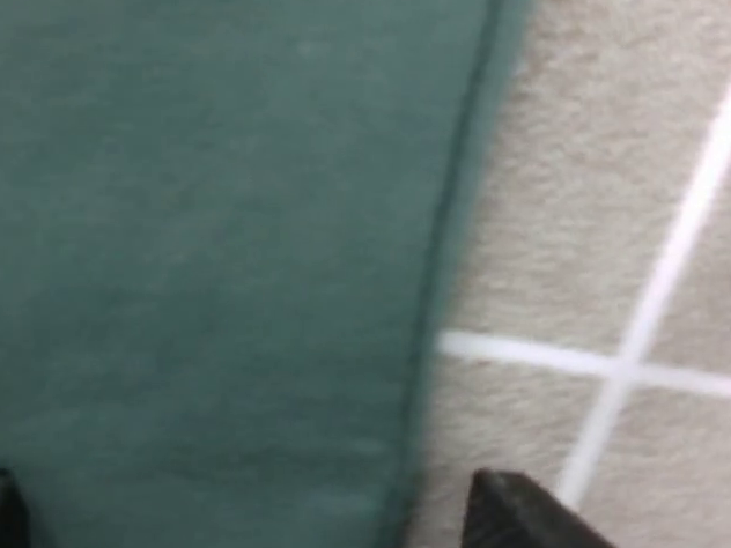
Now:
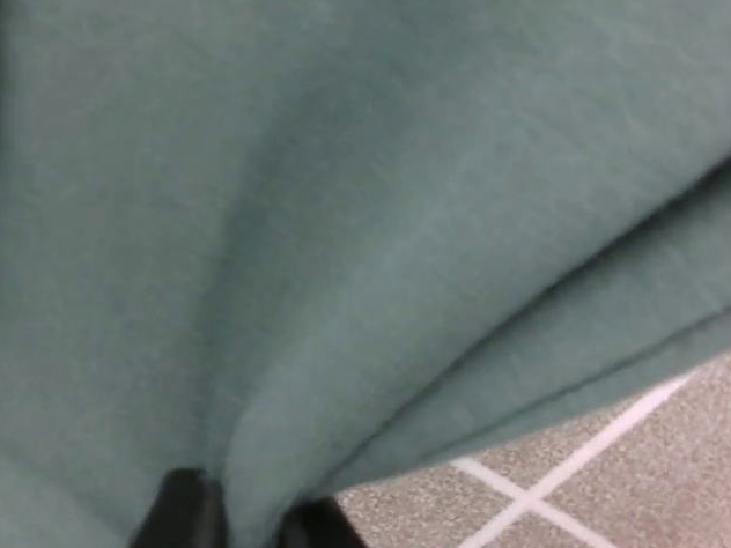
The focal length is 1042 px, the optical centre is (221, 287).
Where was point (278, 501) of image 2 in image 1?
on the gripper
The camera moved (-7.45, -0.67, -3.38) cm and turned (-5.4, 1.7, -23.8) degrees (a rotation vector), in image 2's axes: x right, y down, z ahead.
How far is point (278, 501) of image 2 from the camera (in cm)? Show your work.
In image 1: it moves with the camera, so can't triangulate
Depth by eye ≈ 10.2 cm
